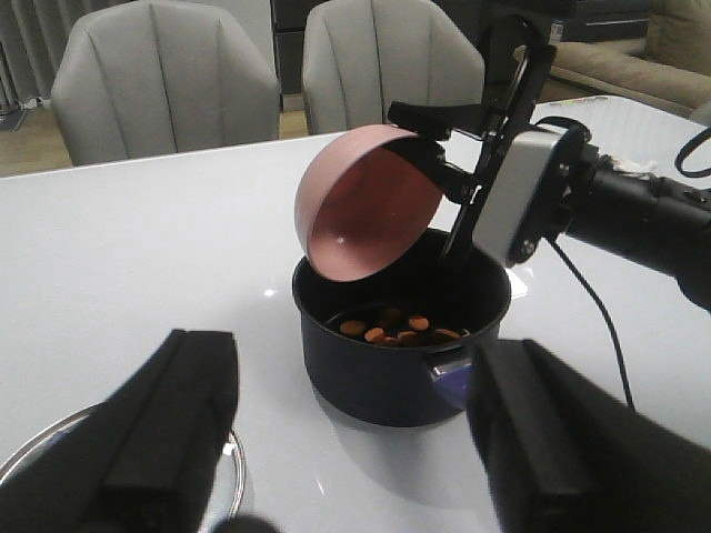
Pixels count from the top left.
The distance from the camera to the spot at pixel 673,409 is 42 cm.
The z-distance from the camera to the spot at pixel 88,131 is 111 cm.
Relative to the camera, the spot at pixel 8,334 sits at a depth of 50 cm.
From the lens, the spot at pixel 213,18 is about 122 cm away.
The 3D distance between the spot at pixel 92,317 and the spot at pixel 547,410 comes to 52 cm.
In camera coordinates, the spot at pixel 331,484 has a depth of 37 cm.
